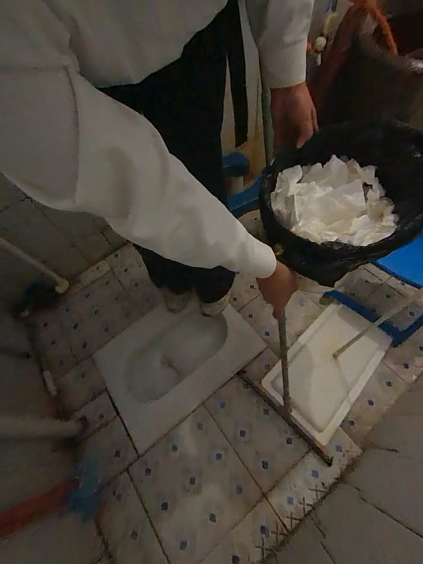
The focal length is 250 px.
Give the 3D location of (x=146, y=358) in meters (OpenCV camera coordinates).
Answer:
(-0.257, 0.304, 0.972)

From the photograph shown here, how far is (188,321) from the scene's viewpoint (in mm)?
1018

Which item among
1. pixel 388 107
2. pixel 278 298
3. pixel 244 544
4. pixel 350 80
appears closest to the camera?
pixel 278 298

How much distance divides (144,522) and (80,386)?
17.86 inches

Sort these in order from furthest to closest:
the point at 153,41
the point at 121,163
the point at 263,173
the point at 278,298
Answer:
1. the point at 263,173
2. the point at 278,298
3. the point at 153,41
4. the point at 121,163

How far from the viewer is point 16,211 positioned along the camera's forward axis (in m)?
0.87

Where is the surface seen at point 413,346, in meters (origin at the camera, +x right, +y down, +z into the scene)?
(0.765, 0.245, 0.932)

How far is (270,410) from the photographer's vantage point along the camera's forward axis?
0.78 meters

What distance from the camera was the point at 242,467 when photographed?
72.9 cm

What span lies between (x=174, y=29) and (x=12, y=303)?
1.10 m

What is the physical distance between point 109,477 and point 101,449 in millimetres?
82

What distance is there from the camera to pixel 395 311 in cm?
94.9

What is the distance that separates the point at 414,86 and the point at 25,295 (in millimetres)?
1715

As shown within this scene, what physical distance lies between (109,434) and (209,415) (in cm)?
33.3

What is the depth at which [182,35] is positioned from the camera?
0.800 feet

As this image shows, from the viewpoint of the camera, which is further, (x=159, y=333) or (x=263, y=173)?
(x=159, y=333)

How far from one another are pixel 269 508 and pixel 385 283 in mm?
899

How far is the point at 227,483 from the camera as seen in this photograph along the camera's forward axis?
0.72m

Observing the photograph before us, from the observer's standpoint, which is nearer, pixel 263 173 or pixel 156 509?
pixel 263 173

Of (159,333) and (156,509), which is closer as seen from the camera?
(156,509)

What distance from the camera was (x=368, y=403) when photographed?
0.85 m

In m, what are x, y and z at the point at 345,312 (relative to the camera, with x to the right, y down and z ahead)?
(0.528, 0.122, 0.967)

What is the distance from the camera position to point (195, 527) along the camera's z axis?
675 millimetres
